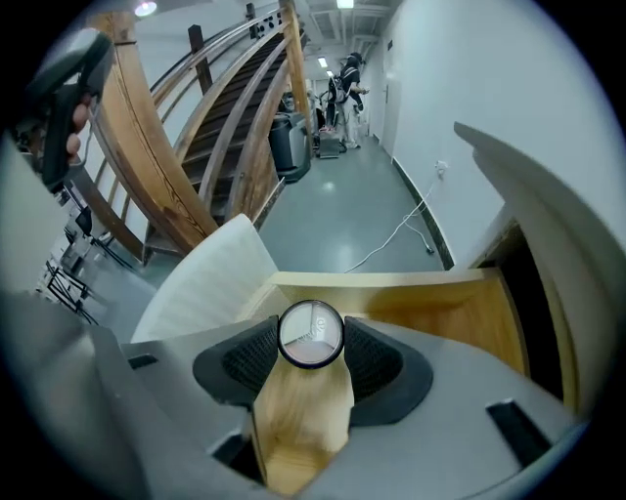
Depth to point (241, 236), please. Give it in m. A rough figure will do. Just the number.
0.11
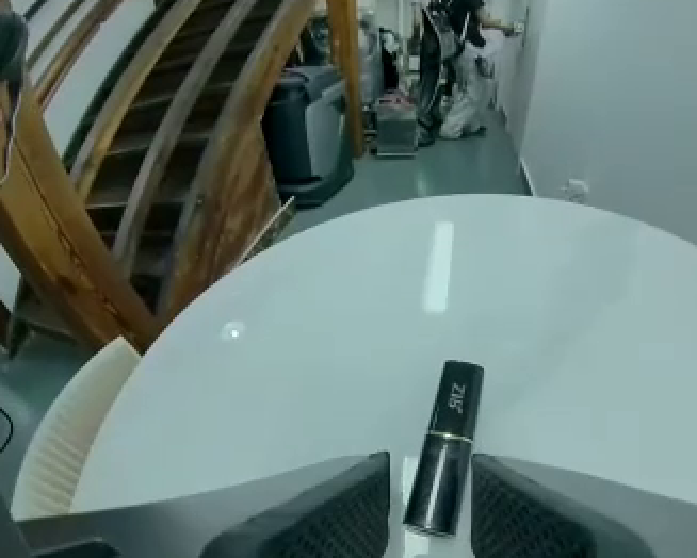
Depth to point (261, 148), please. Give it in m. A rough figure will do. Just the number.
1.49
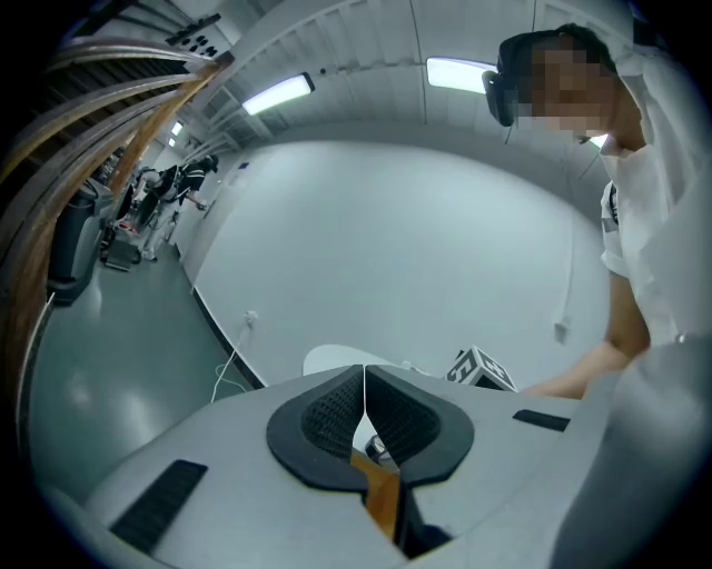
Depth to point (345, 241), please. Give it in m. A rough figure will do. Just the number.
1.03
